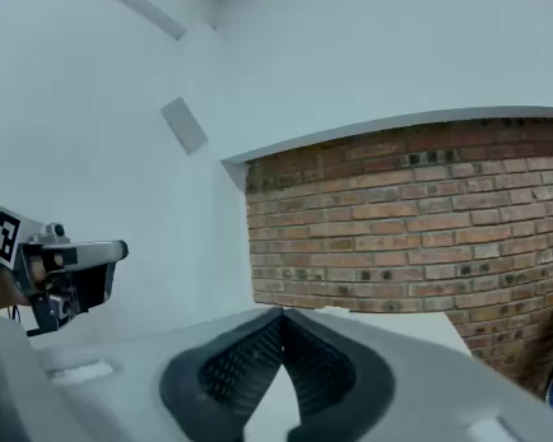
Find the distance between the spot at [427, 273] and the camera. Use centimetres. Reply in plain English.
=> 57.5 cm from the camera.
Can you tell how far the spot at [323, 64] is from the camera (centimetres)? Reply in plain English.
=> Roughly 59.9 cm.
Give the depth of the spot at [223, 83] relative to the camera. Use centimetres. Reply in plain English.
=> Around 81.6 cm.
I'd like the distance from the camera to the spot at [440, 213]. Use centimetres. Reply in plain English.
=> It's roughly 56.0 cm from the lens.
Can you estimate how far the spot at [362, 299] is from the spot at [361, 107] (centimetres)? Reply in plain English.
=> Estimated: 69.4 cm.
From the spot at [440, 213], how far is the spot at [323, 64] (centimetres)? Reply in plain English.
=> It's about 70.3 cm.
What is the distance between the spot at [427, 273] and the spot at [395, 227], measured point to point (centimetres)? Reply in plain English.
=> About 20.7 cm, straight-line.
